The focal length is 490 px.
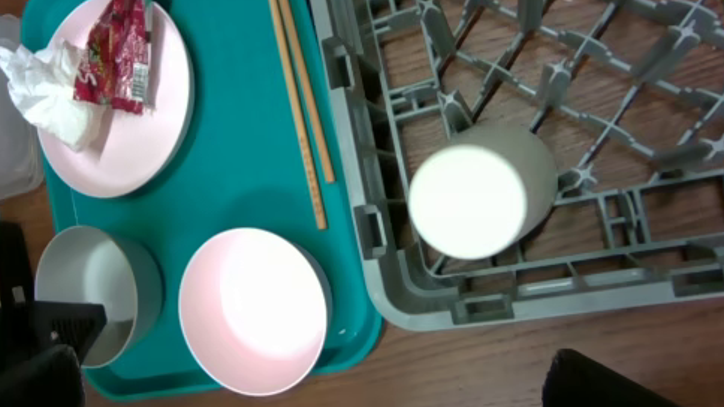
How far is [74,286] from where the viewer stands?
1.414 ft

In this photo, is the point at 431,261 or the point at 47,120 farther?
the point at 47,120

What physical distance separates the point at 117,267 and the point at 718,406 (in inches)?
17.89

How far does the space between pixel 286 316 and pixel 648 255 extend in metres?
0.25

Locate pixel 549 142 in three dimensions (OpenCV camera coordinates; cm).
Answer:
(12.0, -3.9, 32.5)

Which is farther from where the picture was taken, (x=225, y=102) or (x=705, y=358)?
(x=225, y=102)

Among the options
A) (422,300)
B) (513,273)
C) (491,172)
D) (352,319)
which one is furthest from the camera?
(352,319)

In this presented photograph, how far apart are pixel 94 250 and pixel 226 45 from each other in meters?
0.23

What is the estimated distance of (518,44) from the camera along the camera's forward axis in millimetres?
321

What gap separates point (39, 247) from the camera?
46.8 cm

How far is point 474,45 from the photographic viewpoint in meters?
0.34

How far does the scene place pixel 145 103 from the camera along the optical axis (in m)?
0.41

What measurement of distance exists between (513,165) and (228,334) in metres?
0.27

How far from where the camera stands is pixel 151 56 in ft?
1.33

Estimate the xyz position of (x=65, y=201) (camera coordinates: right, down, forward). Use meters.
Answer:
(-0.292, -0.002, 0.449)

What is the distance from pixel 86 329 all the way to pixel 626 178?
356 mm

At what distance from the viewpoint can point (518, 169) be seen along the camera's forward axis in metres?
0.23

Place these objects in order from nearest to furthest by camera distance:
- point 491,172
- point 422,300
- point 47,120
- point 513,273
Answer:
1. point 491,172
2. point 422,300
3. point 513,273
4. point 47,120

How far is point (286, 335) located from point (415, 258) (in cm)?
12.8

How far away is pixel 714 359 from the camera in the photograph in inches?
11.91

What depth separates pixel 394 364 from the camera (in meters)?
0.36

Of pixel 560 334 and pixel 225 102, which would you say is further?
pixel 225 102

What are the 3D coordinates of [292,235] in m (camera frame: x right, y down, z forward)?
(-0.056, 0.025, 0.382)
